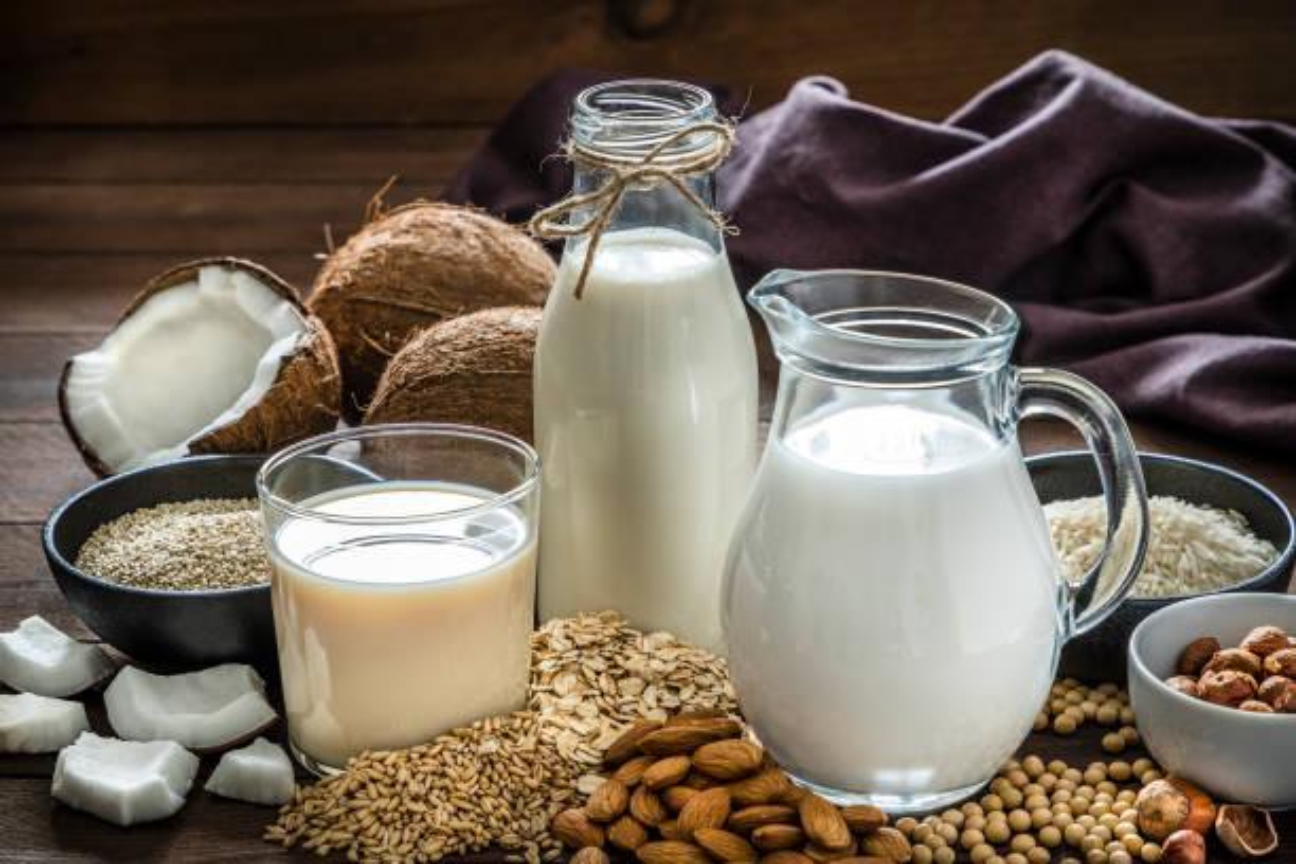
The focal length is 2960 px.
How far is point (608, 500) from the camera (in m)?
1.077
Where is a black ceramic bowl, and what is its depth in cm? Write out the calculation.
Pixel: (1176, 483)
Endpoints: (1059, 661), (1258, 483)
Size in pixels = sqrt((1258 - 1059)^2 + (661 - 483)^2) = 267 px
True size ≈ 10.4 cm
Distance from the camera = focal length * true size / size in pixels = 2960 * 10.4 / 267 = 115.3 cm
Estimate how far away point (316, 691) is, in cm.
102.9
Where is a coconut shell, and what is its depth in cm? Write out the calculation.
Pixel: (280, 403)
Endpoints: (60, 378), (339, 378)
Size in pixels = 339 - 60 = 279 px
True size ≈ 11.7 cm
Distance from the camera = focal length * true size / size in pixels = 2960 * 11.7 / 279 = 124.1 cm
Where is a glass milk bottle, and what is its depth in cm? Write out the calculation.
Pixel: (642, 369)
Endpoints: (642, 627), (646, 81)
Size in pixels = sqrt((646 - 642)^2 + (627 - 81)^2) = 546 px
True size ≈ 19.8 cm
Distance from the camera = focal length * true size / size in pixels = 2960 * 19.8 / 546 = 107.3 cm
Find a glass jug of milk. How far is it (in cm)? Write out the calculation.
Pixel: (909, 538)
Endpoints: (896, 810), (922, 280)
Size in pixels = sqrt((922 - 896)^2 + (810 - 280)^2) = 531 px
True size ≈ 17.6 cm
Distance from the camera = focal length * true size / size in pixels = 2960 * 17.6 / 531 = 98.1 cm
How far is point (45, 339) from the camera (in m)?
1.434
